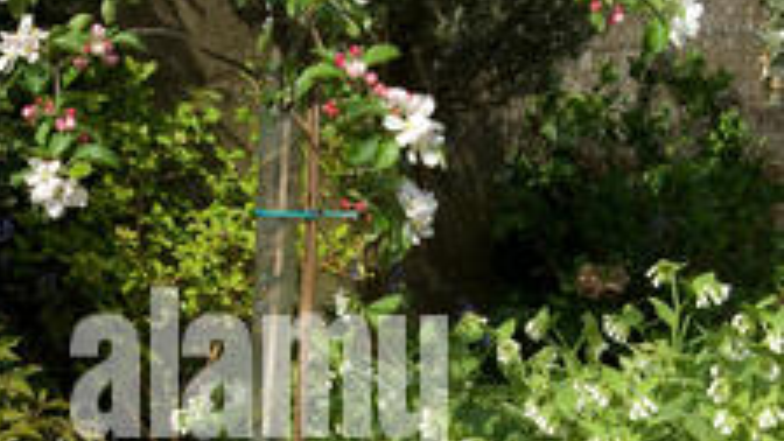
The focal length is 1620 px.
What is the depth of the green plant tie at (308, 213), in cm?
274.2
